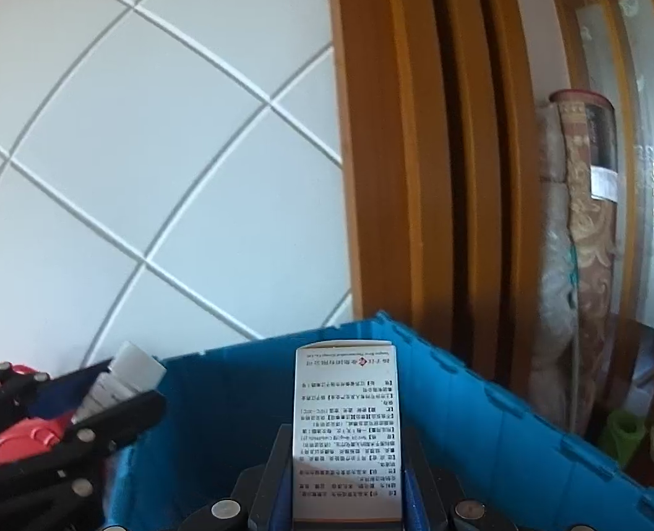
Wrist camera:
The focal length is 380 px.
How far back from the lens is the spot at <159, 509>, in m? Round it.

around 0.30 metres

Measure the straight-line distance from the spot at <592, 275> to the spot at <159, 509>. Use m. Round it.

around 1.15 metres

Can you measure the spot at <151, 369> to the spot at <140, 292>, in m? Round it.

around 0.66 metres

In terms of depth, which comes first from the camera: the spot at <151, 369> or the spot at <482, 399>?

the spot at <151, 369>

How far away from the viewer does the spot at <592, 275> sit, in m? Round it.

around 0.92 metres

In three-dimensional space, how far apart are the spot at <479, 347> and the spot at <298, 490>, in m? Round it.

around 0.87 metres

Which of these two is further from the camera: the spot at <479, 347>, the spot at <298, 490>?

the spot at <479, 347>

